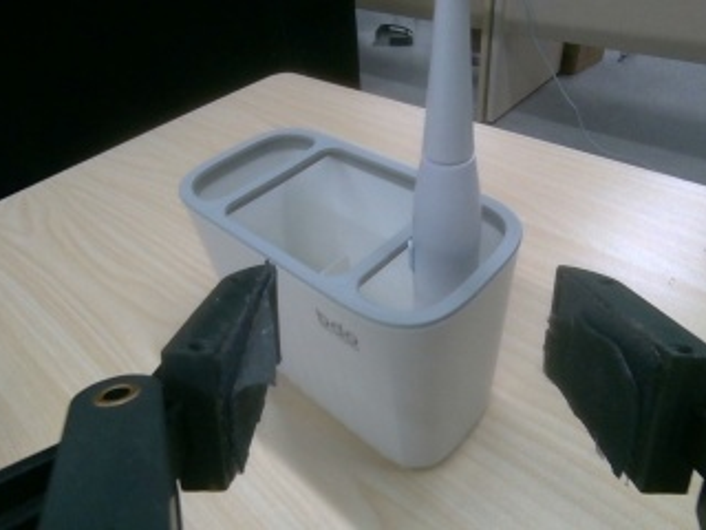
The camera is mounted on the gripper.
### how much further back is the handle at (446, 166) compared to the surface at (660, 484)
2.9 in.

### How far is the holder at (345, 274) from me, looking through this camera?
6.5 in.

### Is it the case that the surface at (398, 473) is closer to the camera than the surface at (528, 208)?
Yes.

